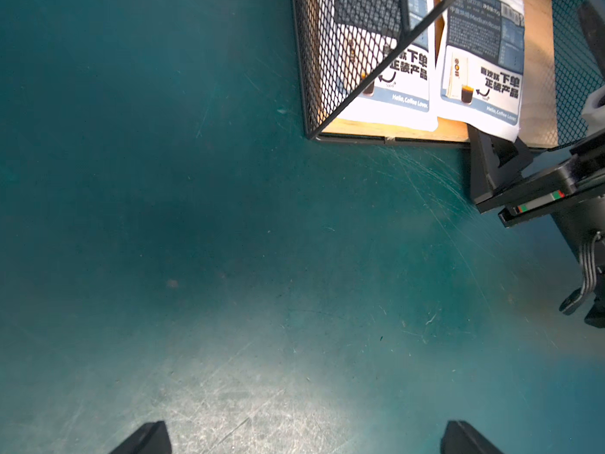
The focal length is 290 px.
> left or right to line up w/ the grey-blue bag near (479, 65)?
Should be right.
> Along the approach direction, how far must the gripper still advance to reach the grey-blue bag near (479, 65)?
Around 213 mm to go.
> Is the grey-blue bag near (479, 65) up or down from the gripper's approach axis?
Move the gripper up.
